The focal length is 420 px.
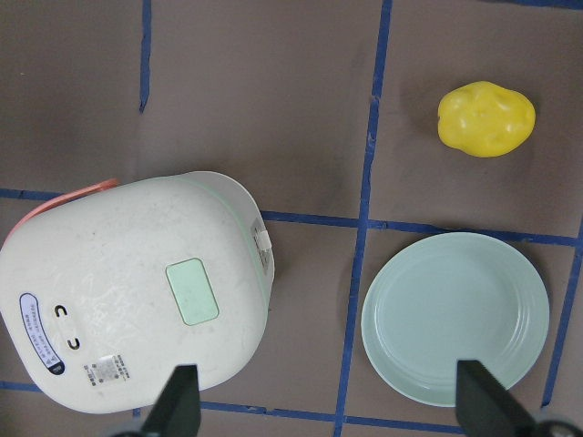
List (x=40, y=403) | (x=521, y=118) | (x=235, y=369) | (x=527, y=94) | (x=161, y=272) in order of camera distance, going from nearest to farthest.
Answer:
(x=161, y=272), (x=235, y=369), (x=521, y=118), (x=527, y=94), (x=40, y=403)

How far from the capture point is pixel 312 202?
0.462m

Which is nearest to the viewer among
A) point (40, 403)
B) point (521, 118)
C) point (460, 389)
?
point (460, 389)

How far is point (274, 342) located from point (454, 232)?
23.5cm

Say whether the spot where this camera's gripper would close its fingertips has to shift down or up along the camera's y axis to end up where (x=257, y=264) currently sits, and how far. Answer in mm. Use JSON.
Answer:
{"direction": "up", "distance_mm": 23}

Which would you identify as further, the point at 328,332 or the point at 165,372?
the point at 328,332

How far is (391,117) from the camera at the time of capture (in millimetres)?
442

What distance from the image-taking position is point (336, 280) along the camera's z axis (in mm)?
477

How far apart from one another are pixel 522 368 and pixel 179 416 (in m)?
0.461

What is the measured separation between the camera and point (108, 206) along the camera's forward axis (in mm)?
286

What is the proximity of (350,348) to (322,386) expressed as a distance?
5.9 centimetres

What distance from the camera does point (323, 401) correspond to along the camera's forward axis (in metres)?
0.504

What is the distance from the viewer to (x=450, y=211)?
0.457 meters

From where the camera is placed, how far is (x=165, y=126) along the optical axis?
0.454m

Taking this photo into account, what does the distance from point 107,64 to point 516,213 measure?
0.463 meters

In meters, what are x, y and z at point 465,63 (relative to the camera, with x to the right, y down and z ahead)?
(0.175, -0.158, 0.429)

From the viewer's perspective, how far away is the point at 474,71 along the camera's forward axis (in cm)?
43.0

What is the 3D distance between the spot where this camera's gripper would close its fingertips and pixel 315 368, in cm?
35.7

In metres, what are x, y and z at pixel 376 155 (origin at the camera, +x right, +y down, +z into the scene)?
(0.088, -0.067, 0.450)

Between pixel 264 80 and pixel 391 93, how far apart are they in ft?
0.433

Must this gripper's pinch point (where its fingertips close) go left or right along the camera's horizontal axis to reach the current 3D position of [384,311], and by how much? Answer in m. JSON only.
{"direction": "right", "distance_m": 0.089}

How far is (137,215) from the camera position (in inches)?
11.15

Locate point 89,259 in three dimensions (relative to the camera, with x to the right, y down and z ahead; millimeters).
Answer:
(-138, 28, 286)

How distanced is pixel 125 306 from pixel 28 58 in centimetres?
32.7

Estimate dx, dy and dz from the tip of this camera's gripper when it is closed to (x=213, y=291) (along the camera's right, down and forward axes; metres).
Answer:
(-0.066, -0.008, 0.129)

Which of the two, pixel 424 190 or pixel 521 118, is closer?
pixel 521 118

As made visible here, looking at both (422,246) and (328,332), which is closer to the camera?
(422,246)
